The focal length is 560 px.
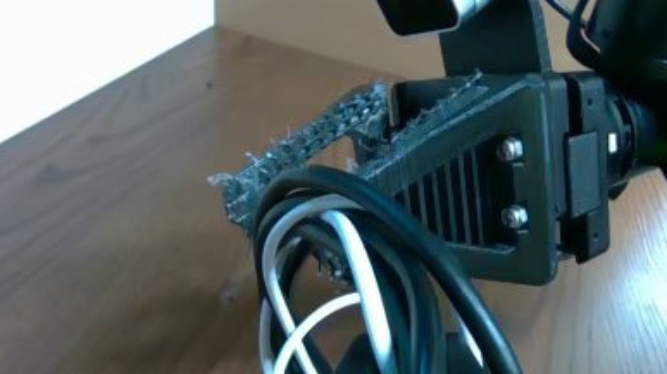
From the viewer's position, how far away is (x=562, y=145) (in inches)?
6.32

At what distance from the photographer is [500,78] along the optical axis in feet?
0.540

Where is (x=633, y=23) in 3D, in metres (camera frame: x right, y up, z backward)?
(0.117, 0.064, -0.204)

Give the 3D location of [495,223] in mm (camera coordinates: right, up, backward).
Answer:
(49, -11, -167)

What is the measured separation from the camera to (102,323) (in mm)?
457

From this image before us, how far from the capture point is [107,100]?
2.393 ft

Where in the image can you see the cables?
[362,283]

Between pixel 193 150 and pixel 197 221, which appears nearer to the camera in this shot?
pixel 197 221

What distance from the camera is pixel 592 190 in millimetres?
170

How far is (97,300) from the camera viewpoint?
1.561 feet

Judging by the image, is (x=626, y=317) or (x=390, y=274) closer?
(x=390, y=274)

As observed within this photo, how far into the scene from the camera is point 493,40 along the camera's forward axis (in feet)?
0.670

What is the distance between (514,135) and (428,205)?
0.106 feet

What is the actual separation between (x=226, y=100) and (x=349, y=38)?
9.64 inches

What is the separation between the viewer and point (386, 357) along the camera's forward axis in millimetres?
80

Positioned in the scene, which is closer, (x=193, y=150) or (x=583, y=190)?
(x=583, y=190)

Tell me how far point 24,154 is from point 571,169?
23.57 inches

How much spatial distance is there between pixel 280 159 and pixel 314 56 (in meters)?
0.760
